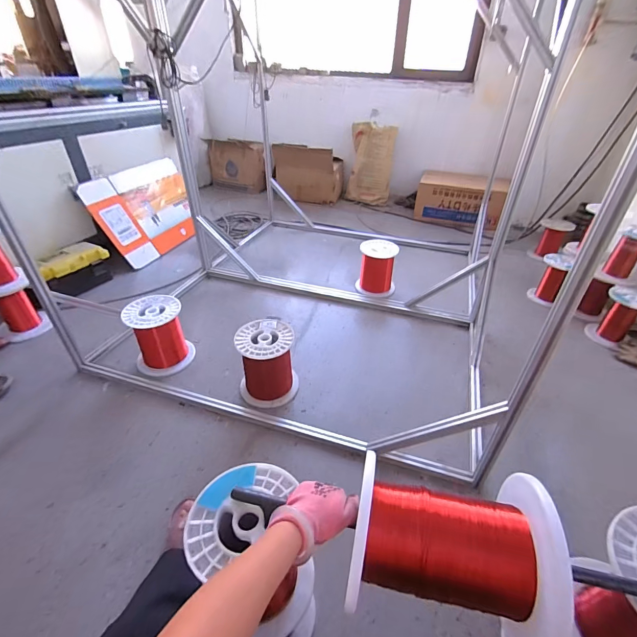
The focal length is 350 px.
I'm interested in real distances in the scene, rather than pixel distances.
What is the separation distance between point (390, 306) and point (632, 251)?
3.408ft

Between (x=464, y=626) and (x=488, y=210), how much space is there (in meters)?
1.91

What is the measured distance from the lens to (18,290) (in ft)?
4.77

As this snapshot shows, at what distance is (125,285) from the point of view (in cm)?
190.0

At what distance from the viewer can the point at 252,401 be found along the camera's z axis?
1.23m

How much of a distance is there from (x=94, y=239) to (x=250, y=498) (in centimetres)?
186.1

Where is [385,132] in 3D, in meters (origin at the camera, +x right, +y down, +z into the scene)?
(0.512, -1.405, 2.597)

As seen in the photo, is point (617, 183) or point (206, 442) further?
point (206, 442)

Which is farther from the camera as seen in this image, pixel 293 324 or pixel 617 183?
pixel 293 324

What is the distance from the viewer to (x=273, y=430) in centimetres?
113.9

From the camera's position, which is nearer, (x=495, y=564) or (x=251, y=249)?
(x=495, y=564)

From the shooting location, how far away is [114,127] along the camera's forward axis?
77.32 inches

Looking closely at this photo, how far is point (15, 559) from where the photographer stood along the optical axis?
854mm

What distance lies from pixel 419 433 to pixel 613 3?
2387 mm

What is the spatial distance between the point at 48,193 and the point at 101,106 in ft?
1.99

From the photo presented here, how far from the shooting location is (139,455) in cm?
107.8

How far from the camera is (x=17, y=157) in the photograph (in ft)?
5.20

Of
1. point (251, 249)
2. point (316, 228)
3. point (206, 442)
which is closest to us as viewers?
point (206, 442)

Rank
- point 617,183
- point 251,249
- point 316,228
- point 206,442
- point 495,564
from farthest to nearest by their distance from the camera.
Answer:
1. point 316,228
2. point 251,249
3. point 206,442
4. point 617,183
5. point 495,564

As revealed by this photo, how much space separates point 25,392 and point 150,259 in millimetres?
999

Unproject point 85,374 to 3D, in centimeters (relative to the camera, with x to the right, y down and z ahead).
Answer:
(-86.1, 20.8, 133.4)

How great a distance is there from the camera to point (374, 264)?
1736mm

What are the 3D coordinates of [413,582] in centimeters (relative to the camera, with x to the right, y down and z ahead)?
(11.9, 32.9, 42.9)
